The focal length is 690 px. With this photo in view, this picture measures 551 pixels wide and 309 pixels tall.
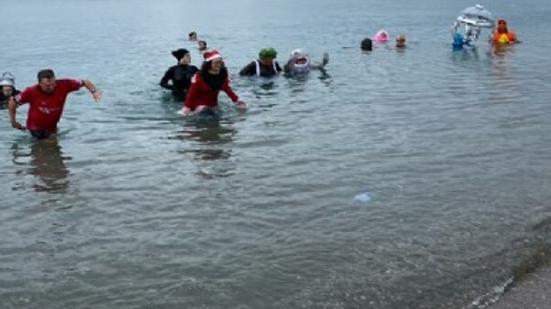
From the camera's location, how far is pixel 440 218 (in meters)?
9.22

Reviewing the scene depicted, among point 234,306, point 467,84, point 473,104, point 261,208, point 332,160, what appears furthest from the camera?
point 467,84

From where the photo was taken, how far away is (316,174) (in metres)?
11.4

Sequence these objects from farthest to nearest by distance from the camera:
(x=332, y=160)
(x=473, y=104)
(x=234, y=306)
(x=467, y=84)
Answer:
1. (x=467, y=84)
2. (x=473, y=104)
3. (x=332, y=160)
4. (x=234, y=306)

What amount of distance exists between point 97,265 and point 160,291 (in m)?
1.04

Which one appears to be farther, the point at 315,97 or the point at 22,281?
the point at 315,97

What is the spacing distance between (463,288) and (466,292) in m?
0.10

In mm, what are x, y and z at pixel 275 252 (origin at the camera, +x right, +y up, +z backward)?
(-6, -1133, -8049)

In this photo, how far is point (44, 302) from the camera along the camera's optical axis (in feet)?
22.0

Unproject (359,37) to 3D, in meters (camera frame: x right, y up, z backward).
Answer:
(5.51, 7.73, -46.06)

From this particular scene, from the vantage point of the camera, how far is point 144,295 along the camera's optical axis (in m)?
6.92

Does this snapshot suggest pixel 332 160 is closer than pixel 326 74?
Yes

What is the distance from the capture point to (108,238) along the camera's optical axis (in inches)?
334

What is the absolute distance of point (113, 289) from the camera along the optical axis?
7028mm

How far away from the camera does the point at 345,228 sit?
8.87 metres

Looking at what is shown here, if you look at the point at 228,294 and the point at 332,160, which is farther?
the point at 332,160

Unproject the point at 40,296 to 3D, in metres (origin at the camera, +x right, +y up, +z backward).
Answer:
(-2.37, -1.45, -6.83)

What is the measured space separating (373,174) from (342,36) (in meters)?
37.9

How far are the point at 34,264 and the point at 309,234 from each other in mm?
3312

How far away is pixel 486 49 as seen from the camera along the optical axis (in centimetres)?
3397

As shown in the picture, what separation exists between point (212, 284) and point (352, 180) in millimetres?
4382

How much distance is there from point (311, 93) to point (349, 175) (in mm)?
9530

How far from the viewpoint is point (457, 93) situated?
20285 mm
